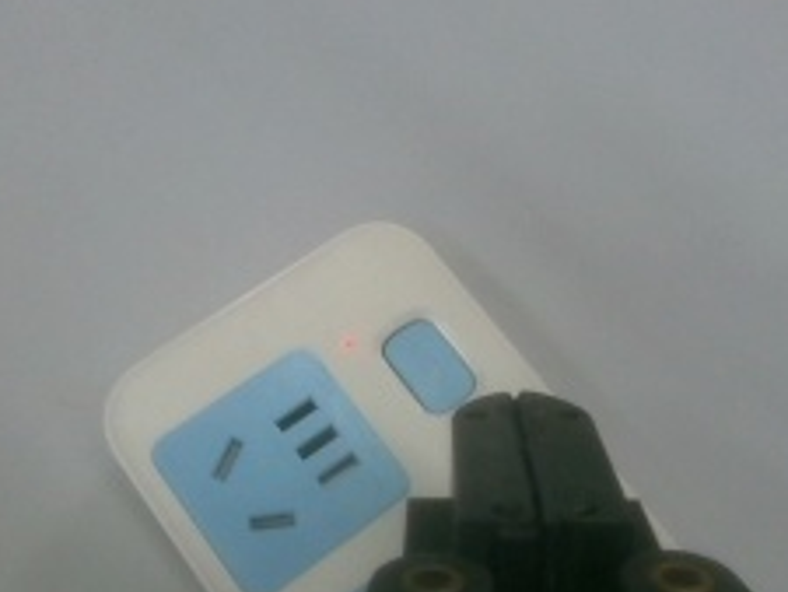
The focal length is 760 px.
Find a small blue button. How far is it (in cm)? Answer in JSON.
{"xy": [425, 362], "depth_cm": 14.4}
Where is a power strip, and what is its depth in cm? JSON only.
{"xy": [281, 415], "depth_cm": 13.8}
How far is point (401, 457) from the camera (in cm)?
13.8
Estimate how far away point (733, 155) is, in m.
0.20
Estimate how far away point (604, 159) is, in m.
0.19
